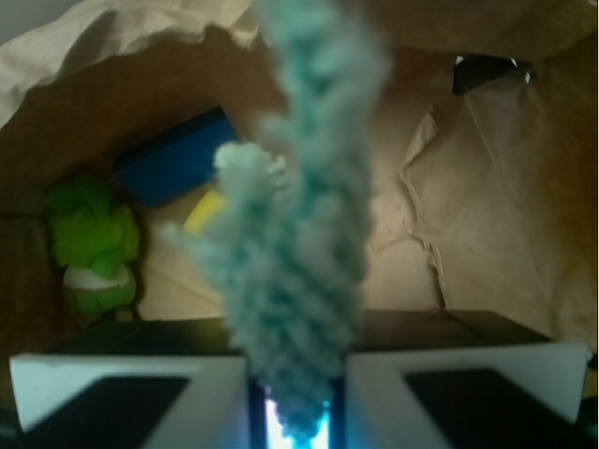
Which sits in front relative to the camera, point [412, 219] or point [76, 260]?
point [76, 260]

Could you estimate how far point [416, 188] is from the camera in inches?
6.8

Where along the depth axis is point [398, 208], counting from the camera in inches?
6.8

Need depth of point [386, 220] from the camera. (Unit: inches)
6.8

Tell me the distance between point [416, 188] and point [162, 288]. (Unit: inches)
6.0

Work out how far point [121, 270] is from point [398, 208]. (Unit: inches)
6.0

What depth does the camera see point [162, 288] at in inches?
6.7

